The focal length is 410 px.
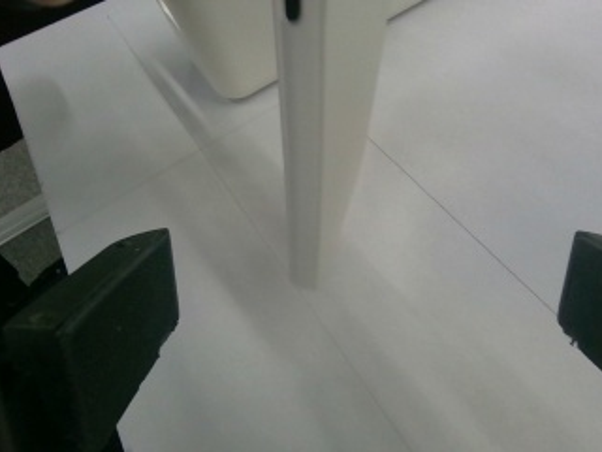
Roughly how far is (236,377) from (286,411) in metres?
0.031

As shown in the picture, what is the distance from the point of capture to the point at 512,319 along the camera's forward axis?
7.42 inches

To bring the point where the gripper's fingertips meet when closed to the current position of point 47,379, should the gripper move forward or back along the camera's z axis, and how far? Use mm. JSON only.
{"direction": "back", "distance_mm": 51}

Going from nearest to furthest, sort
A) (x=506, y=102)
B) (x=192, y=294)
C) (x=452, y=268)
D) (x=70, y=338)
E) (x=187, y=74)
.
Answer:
(x=70, y=338), (x=452, y=268), (x=192, y=294), (x=506, y=102), (x=187, y=74)

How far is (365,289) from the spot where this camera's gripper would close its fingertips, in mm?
105

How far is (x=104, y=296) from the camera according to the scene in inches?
2.71

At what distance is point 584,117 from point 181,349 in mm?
269

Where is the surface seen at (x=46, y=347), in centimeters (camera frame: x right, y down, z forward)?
(-3.5, 1.7, 5.9)

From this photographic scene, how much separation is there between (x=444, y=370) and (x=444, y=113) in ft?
0.529

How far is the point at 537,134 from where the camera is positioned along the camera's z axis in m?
0.238

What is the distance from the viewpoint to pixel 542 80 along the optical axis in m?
0.259

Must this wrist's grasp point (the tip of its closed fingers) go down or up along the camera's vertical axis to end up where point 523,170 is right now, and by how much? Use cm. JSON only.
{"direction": "up", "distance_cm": 3.9}

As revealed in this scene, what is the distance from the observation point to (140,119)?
12.47 inches

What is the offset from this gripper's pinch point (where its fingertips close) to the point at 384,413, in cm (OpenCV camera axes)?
(2.1, 7.8, 6.9)

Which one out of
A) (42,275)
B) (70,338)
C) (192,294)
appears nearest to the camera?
(70,338)

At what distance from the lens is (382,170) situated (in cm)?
24.8

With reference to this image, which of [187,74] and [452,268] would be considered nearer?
[452,268]

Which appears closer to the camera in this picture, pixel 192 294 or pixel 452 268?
pixel 452 268

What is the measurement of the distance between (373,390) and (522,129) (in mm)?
179

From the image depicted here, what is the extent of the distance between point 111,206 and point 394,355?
20.3 cm

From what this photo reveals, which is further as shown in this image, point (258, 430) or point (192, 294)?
point (192, 294)

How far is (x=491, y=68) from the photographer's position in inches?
10.71

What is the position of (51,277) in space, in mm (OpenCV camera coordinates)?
(-223, 47, 381)

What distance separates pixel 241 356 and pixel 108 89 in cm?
25.6

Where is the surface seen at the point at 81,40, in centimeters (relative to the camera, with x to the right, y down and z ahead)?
(-20.1, -17.1, 38.9)

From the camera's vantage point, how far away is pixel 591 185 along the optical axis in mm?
214

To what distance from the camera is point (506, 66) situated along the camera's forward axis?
271 millimetres
